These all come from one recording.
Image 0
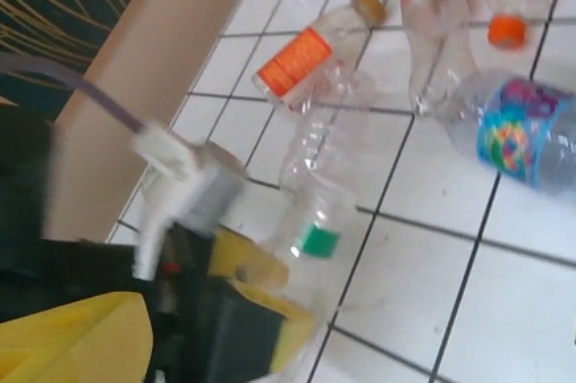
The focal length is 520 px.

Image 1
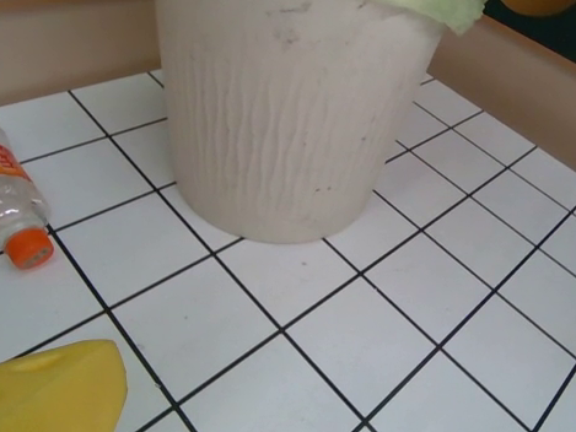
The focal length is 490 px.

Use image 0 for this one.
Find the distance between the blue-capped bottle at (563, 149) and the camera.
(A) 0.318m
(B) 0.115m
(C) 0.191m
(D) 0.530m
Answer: (A)
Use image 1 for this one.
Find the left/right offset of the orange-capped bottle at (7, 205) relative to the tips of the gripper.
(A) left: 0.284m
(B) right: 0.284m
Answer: (A)
